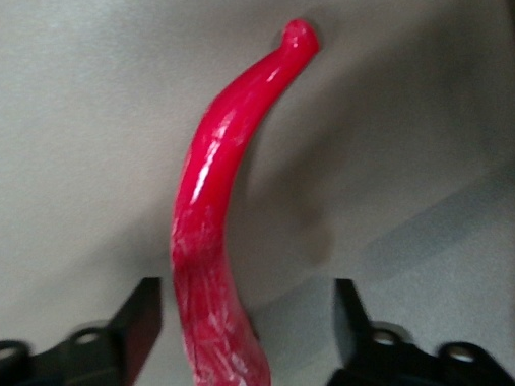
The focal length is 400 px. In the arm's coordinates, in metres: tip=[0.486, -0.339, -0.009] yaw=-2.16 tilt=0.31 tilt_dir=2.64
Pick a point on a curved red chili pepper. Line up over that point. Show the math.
Curved red chili pepper: pixel (224, 352)
Spot straight below the gripper: (247, 295)
Error right in the picture: about -0.008 m
Error up in the picture: about -0.002 m
Picture right, in the arm's axes = (cos(yaw), sin(yaw)) = (cos(-2.16), sin(-2.16)) = (-0.556, -0.831)
Picture up, in the arm's axes = (-sin(yaw), cos(yaw)) = (0.831, -0.556)
Move = error right * picture right + error up * picture up = -0.008 * (-0.556, -0.831) + (-0.002) * (0.831, -0.556) = (0.003, 0.008) m
Goal = tip + move = (0.486, -0.339) + (0.003, 0.008) = (0.489, -0.331) m
Distance to move = sqrt(0.003^2 + 0.008^2) = 0.009 m
Lined up before the move (within 0.02 m)? 0.009 < 0.02, so yes
